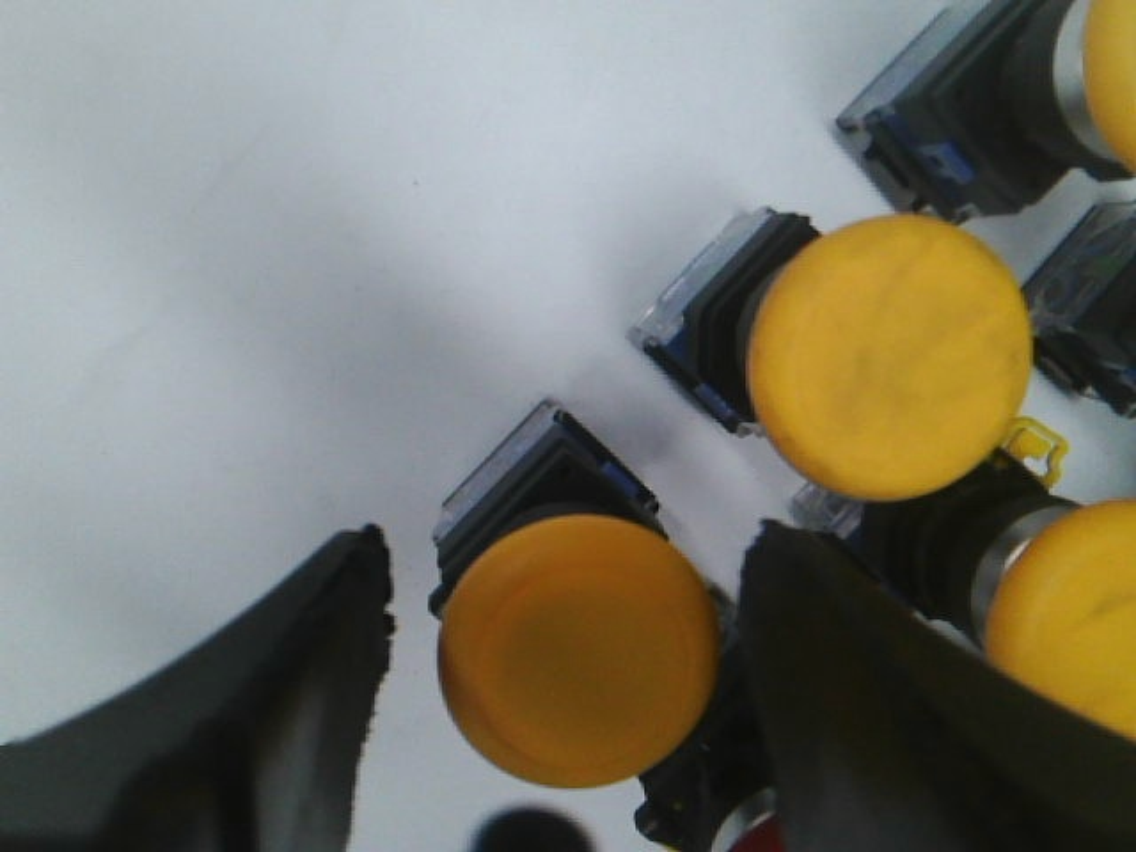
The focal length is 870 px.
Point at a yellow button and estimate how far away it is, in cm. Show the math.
Position in the image: (577, 643)
Edges: (439, 651), (716, 651)
Span in the image = 716 − 439 = 277 px
Physical span ≈ 3.8 cm
Depth = focal length × physical span ÷ span in the image = 870 × 3.8 ÷ 277 = 11.9 cm
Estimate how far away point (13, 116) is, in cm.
16.9
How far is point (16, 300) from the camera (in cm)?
17.4
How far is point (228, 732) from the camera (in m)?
0.071
